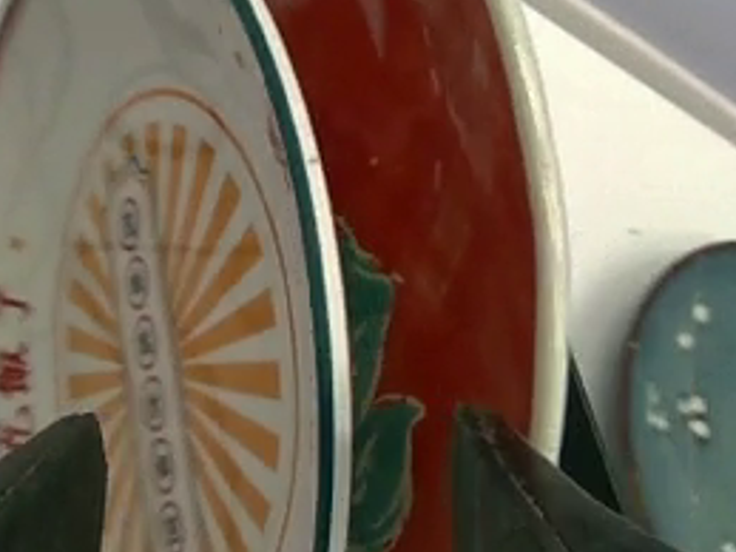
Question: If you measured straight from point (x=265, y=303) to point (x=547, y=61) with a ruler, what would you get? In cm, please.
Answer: 35.1cm

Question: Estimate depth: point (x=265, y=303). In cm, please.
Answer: 20.5cm

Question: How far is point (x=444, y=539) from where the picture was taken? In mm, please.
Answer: 183mm

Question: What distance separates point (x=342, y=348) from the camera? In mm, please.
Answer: 156mm

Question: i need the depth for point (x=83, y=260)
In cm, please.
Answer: 26.6cm

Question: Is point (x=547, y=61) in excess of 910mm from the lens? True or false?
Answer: False

